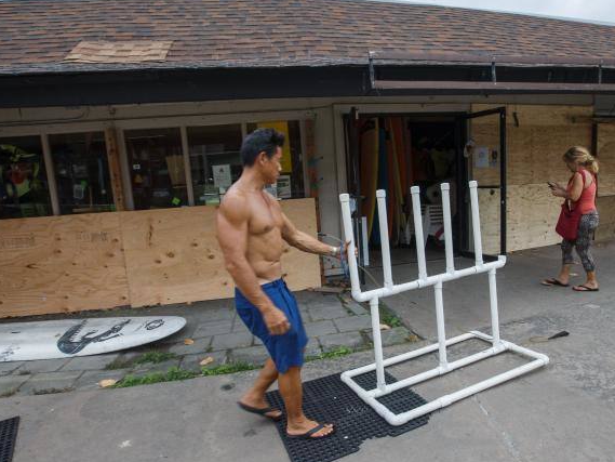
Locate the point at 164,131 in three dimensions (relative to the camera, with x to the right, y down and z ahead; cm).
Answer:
(-187, -132, 565)

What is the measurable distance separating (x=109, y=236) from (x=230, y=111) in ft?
7.30

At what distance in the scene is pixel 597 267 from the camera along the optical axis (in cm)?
567

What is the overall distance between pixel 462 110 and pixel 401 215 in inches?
86.7

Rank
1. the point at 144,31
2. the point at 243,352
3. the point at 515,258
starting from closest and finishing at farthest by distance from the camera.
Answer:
the point at 243,352, the point at 144,31, the point at 515,258

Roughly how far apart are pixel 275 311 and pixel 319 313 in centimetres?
258

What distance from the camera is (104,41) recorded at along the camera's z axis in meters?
4.96

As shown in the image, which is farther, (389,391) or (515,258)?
(515,258)

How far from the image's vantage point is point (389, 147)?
24.5 feet

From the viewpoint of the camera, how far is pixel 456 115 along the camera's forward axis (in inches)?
256

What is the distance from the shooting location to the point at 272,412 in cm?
280

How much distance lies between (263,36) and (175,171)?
209cm

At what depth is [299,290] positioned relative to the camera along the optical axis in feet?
18.8

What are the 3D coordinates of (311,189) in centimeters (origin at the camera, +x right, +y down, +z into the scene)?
(8, -58, 586)

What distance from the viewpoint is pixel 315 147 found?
5.81m

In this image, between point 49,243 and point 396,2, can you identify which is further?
point 396,2

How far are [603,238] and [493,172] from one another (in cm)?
282

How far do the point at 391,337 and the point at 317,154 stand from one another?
2.91 meters

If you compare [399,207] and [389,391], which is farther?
[399,207]

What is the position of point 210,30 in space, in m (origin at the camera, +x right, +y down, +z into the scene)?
(-1.21, -2.52, 5.33)

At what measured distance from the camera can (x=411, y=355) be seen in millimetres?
3451

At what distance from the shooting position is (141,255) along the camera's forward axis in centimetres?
548

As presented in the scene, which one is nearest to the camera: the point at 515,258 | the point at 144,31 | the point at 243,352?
the point at 243,352
